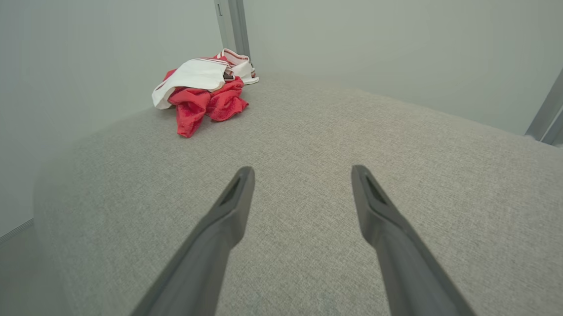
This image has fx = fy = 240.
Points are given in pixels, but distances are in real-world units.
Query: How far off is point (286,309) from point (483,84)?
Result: 65.6 centimetres
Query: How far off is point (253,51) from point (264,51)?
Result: 6.8 centimetres
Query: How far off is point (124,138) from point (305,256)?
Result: 32.2 centimetres
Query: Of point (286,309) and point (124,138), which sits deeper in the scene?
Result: Point (124,138)
